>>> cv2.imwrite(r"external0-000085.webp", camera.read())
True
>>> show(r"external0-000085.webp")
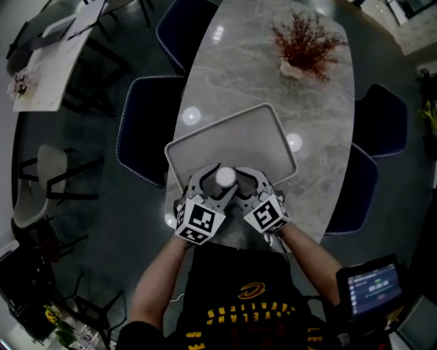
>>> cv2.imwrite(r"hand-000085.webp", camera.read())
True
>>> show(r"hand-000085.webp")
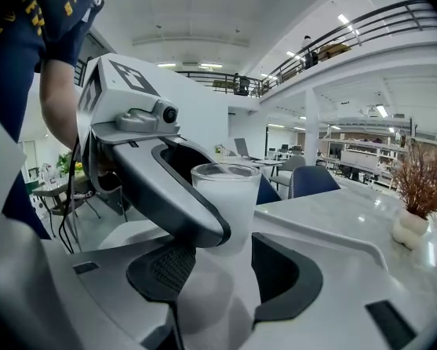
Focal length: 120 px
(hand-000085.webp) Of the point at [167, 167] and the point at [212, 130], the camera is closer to the point at [167, 167].
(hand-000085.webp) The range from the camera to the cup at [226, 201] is 0.10 m.
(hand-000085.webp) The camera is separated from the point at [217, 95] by 2.49 m.
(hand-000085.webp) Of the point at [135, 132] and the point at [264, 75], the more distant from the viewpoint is the point at [264, 75].
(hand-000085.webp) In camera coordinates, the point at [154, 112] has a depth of 0.12 m.
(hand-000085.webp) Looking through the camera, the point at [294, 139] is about 6.02 m away.
